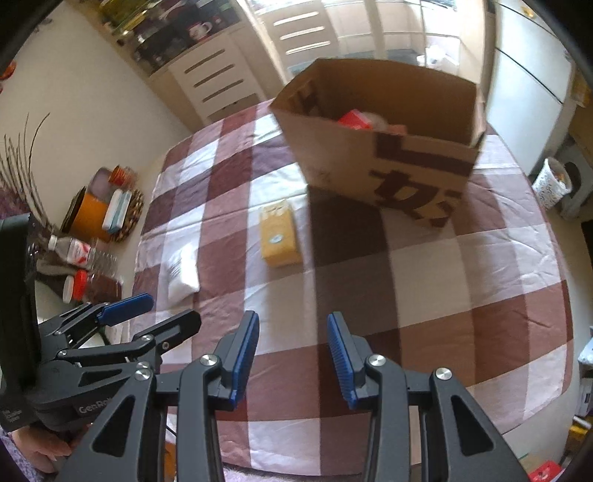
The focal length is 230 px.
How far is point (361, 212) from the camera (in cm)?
32.0
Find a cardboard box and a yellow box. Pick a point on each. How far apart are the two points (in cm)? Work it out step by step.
Cardboard box: at (417, 173), depth ≈ 19.0 cm
Yellow box: at (277, 225), depth ≈ 30.5 cm
Offset across the image ≈ 14.9 cm
Depth offset = 30.5 − 19.0 = 11.5 cm
Total distance = √(offset across the image² + depth offset²) = √(14.9² + 11.5²) = 18.8 cm
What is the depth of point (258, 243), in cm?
36.1
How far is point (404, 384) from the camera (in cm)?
6.3
